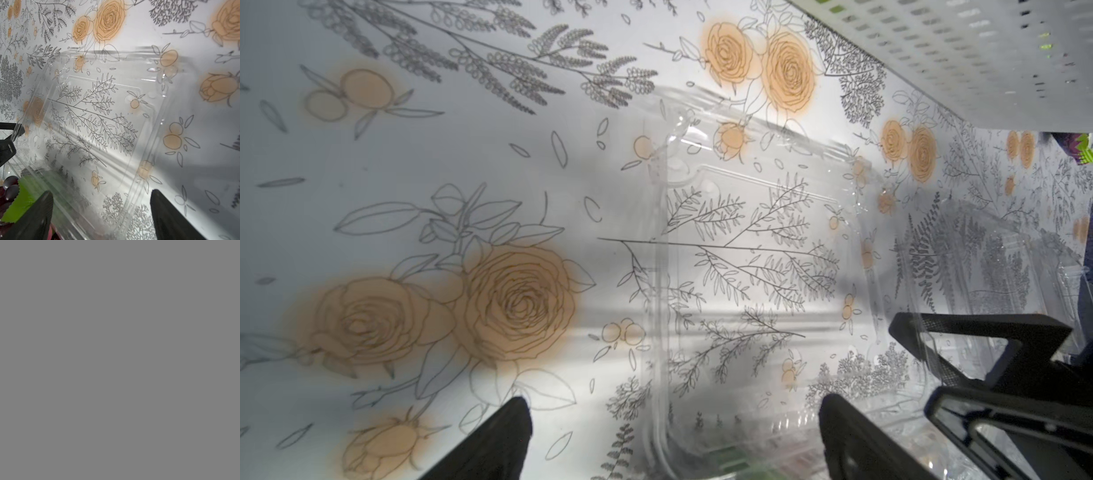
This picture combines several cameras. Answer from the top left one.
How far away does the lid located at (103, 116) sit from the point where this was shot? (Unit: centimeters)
14.6 centimetres

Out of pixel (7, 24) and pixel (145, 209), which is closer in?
Pixel (145, 209)

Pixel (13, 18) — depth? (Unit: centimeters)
26.5 centimetres

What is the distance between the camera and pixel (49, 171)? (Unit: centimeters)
19.9 centimetres

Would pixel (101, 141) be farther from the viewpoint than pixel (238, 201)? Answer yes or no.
Yes

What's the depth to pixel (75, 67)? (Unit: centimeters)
16.7 centimetres

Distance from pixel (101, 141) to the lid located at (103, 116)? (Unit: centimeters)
2.6 centimetres

